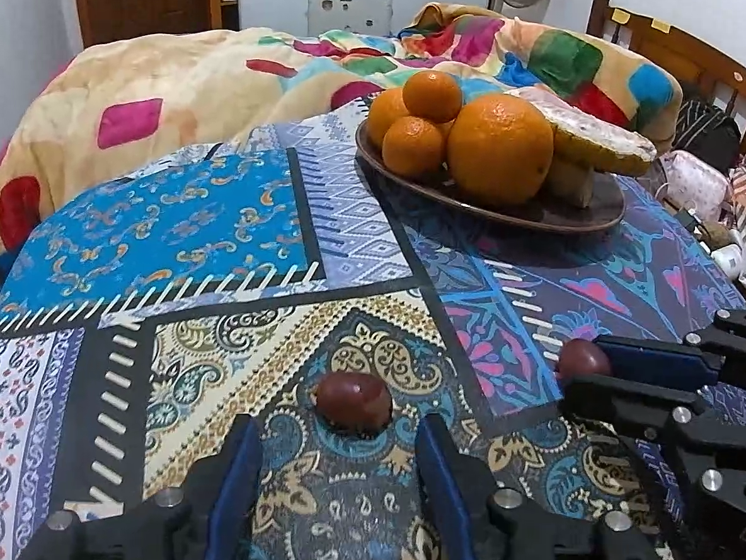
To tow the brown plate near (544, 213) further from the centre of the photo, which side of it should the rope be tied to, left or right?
right

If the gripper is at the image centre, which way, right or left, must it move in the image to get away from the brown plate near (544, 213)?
left

